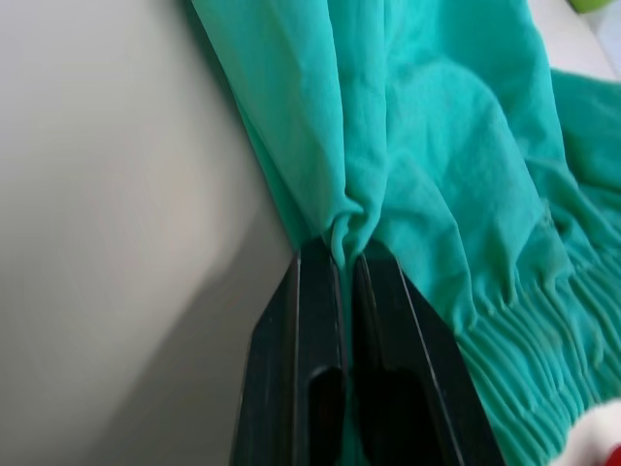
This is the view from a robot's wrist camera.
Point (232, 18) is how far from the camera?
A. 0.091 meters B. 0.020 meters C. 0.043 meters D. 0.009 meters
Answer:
A. 0.091 meters
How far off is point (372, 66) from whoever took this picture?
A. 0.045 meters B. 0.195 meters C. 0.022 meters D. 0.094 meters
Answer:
D. 0.094 meters
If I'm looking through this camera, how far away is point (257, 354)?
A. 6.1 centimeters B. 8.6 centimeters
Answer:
A. 6.1 centimeters
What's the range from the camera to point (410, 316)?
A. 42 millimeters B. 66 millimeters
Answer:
B. 66 millimeters
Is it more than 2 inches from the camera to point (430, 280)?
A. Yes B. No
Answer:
A. Yes
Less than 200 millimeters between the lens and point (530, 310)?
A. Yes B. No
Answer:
A. Yes
